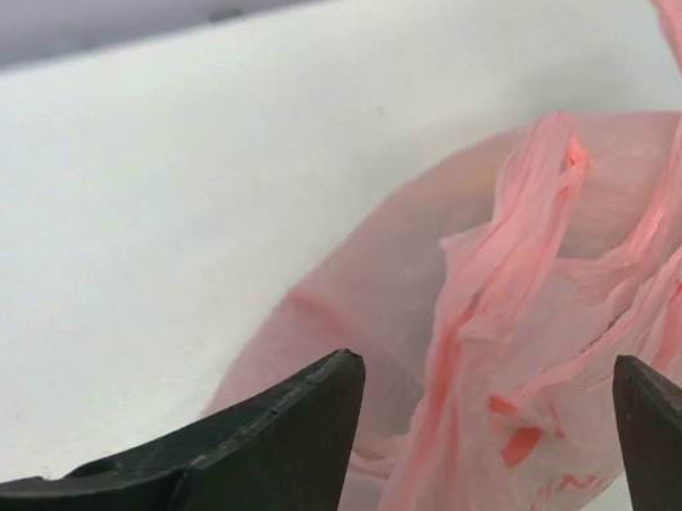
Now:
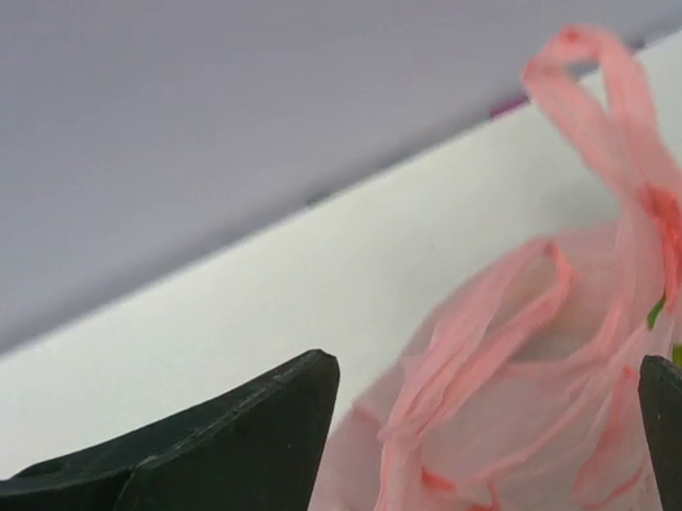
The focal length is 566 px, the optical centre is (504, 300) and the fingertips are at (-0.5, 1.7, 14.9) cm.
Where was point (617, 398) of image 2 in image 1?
[671, 312]
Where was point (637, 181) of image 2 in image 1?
out of view
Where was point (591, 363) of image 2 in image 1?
[628, 270]
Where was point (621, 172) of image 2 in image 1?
out of view
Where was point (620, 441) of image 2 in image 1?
[672, 358]
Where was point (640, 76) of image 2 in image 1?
out of view
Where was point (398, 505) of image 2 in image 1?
[468, 424]
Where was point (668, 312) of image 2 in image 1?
out of view
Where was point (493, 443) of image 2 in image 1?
[543, 352]
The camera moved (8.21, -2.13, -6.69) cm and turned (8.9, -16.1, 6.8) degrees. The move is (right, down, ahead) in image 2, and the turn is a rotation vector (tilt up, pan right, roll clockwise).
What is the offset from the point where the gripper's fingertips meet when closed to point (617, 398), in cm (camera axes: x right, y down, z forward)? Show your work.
In image 1: (671, 312)
Lens distortion: small
Without the rotation = (671, 312) rotated by (-8.9, 16.1, -6.8) degrees = (875, 376)
Shift in x = 875 - 617 = 258 px
Pixels from centre = 875 - 504 = 371 px
Depth = (focal length * move right - pixels from centre * move ahead) / shift = (566 * 8.21 - 371 * (-6.69)) / 258 = (4646.86 - (-2481.99)) / 258 = 7128.85 / 258 = 27.6 cm
Right of the camera = (x - centre x) * depth / focal length = (617 - 504) * 27.6 / 566 = 5.5 cm
Down from the camera = (y - centre y) * depth / focal length = (398 - 300) * 27.6 / 566 = 4.8 cm
Offset = (right, down, depth) - fingertips = (5.5, 4.8, 27.6) - (-0.5, 1.7, 14.9) = (6.0, 3.1, 12.7) cm
Between the fingers? no
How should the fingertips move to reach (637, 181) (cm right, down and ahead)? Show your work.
In image 1: out of view, so can't triangulate
Depth by eye ~ 29.5 cm
Right of the camera = (x - centre x) * depth / focal length = (637 - 504) * 29.5 / 566 = 6.9 cm
Down from the camera = (y - centre y) * depth / focal length = (181 - 300) * 29.5 / 566 = -6.2 cm
Offset = (right, down, depth) - fingertips = (6.9, -6.2, 29.5) - (-0.5, 1.7, 14.9) = (7.4, -7.9, 14.6) cm
Between the fingers? no
